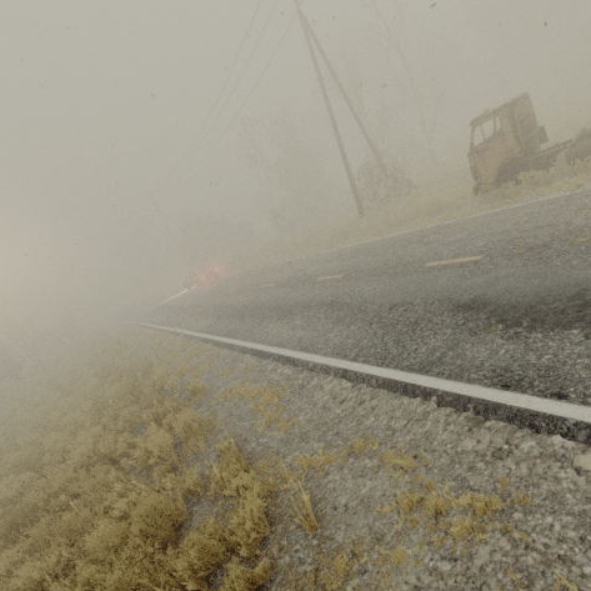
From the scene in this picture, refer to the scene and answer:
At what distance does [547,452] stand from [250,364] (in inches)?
270

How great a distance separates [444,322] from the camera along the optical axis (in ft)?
20.1

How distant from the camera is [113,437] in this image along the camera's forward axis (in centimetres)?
870

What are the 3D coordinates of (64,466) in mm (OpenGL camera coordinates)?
(-5145, -3886, -9088)

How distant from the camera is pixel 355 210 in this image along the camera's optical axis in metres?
28.4

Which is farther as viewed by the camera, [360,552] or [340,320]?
[340,320]

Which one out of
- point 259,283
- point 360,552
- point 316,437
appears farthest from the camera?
point 259,283

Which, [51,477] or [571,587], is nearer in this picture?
[571,587]

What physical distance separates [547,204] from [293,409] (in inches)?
303

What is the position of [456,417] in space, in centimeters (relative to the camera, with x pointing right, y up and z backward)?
(182, -139, -424)

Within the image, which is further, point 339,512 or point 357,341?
point 357,341

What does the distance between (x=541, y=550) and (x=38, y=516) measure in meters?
8.20

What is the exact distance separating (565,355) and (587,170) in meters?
9.39

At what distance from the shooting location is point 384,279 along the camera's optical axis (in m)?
9.77

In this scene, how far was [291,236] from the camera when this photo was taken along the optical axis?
111ft

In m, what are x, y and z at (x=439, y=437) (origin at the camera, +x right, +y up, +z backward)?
(1.59, -1.58, -4.15)

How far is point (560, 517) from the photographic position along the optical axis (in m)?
2.71

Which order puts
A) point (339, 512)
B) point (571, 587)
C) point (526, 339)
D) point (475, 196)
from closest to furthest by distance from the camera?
point (571, 587) < point (339, 512) < point (526, 339) < point (475, 196)

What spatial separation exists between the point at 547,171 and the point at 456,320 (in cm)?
891

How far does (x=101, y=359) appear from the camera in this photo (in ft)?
63.6

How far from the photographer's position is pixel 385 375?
5683mm

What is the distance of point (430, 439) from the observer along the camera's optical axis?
4196 mm
